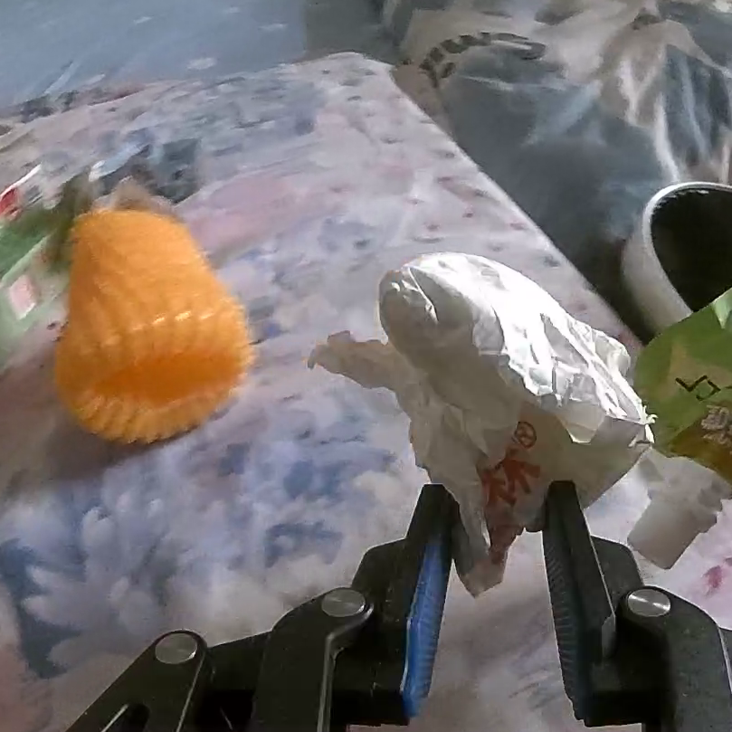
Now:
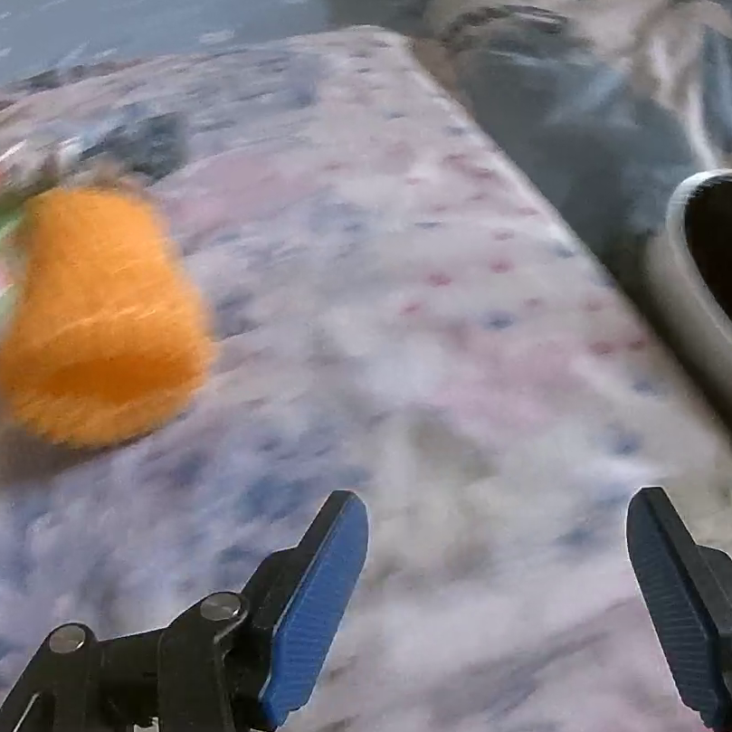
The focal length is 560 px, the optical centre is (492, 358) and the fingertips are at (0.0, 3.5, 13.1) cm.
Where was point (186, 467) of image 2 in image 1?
[230, 457]
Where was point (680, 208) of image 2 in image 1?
[649, 218]
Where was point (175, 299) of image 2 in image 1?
[217, 307]
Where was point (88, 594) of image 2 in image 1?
[142, 578]
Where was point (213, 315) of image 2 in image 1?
[246, 322]
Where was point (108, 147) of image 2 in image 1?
[131, 171]
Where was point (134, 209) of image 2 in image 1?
[169, 227]
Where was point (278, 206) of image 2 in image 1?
[292, 225]
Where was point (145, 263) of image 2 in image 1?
[186, 276]
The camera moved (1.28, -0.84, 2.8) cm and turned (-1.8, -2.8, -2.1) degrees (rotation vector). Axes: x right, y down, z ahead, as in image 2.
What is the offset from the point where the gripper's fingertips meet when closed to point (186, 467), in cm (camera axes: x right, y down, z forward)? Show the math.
Match in image 1: (230, 457)
Lens distortion: too large to triangulate
Depth ≈ 15.3 cm
Right of the camera ≈ -9.5 cm
Down from the camera ≈ 3.4 cm
From the fingertips = (right, down, depth) - fingertips = (-9.5, 3.4, 15.3) - (0.0, 3.5, 13.1) = (-9.5, -0.1, 2.2) cm
Would the fingertips close on that exact spot? no
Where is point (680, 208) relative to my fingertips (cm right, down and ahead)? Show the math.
Match in image 1: (649, 218)
Lens distortion: too large to triangulate
Depth ≈ 26.2 cm
Right of the camera ≈ 9.4 cm
Down from the camera ≈ -7.5 cm
From the fingertips = (right, down, depth) - fingertips = (9.4, -7.5, 26.2) - (0.0, 3.5, 13.1) = (9.4, -11.0, 13.1) cm
Would the fingertips close on that exact spot? no
